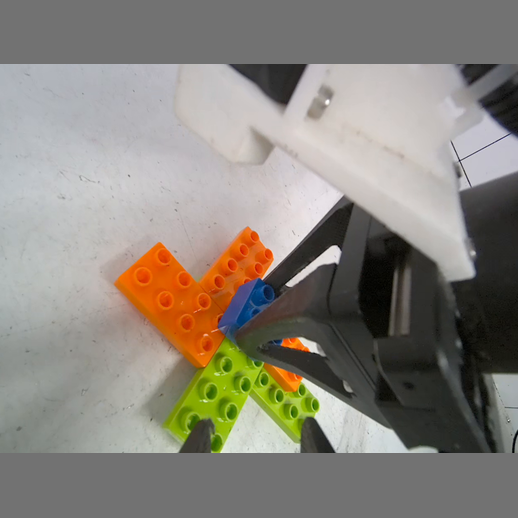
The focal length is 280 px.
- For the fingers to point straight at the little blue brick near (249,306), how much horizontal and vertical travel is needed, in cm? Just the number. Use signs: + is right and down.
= [0.5, -0.3]
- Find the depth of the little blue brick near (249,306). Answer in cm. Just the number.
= 15.1
